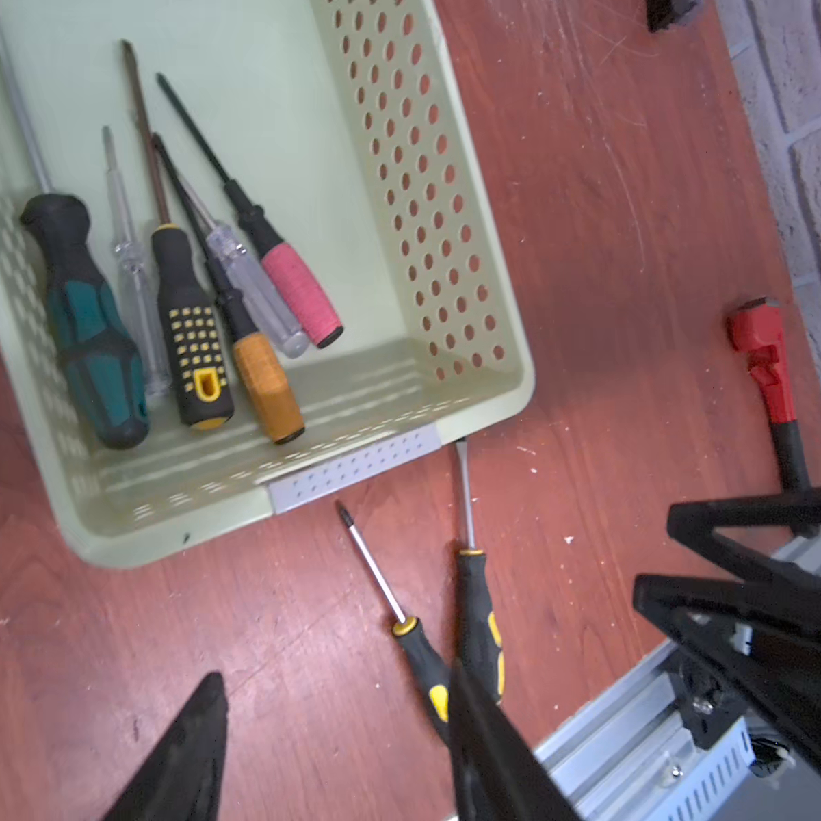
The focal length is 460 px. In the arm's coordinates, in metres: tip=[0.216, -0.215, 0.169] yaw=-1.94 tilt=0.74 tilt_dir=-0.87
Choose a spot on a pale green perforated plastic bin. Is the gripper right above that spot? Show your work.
Pale green perforated plastic bin: pixel (318, 89)
Going straight down, the gripper lands at: (224, 568)
Gap right in the picture ≈ 0.046 m
Gap up in the picture ≈ 0.271 m
Picture right, in the arm's axes = (cos(yaw), sin(yaw)) = (cos(-1.94), sin(-1.94)) = (-0.361, -0.933)
Picture up, in the arm's axes = (-sin(yaw), cos(yaw)) = (0.933, -0.361)
Move = gap right · picture right + gap up · picture up = 0.046 · (-0.361, -0.933) + 0.271 · (0.933, -0.361) = (0.236, -0.141) m
Target = tip + move = (0.216, -0.215) + (0.236, -0.141) = (0.452, -0.356) m
Distance to move = √(0.236² + (-0.141)²) = 0.275 m
Lined up (within 0.02 m)? 0.275 ≥ 0.02, so no
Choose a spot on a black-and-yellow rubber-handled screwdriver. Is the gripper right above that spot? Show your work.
Black-and-yellow rubber-handled screwdriver: pixel (199, 386)
Going straight down, the gripper lands at: (224, 568)
Gap right in the picture ≈ -0.019 m
Gap up in the picture ≈ 0.083 m
Picture right, in the arm's axes = (cos(yaw), sin(yaw)) = (cos(-1.94), sin(-1.94)) = (-0.361, -0.933)
Picture up, in the arm's axes = (-sin(yaw), cos(yaw)) = (0.933, -0.361)
Move = gap right · picture right + gap up · picture up = -0.019 · (-0.361, -0.933) + 0.083 · (0.933, -0.361) = (0.084, -0.012) m
Target = tip + move = (0.216, -0.215) + (0.084, -0.012) = (0.300, -0.227) m
Distance to move = √(0.084² + (-0.012)²) = 0.085 m
Lined up (within 0.02 m)? 0.085 ≥ 0.02, so no
